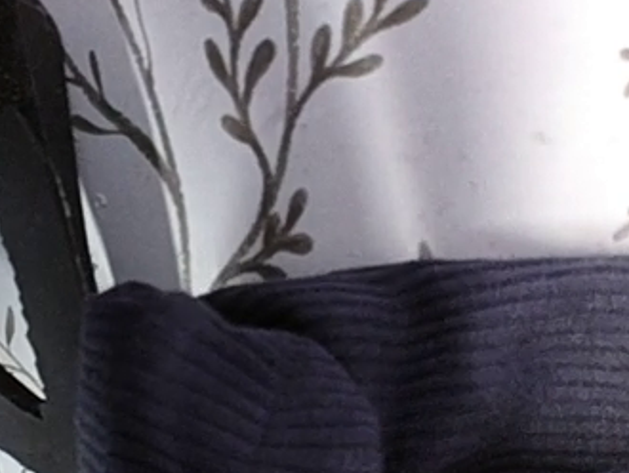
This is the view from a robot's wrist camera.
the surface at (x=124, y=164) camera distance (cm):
10.1
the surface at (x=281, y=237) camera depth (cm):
8.9
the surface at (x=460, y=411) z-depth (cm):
7.6
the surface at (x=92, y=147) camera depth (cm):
10.4
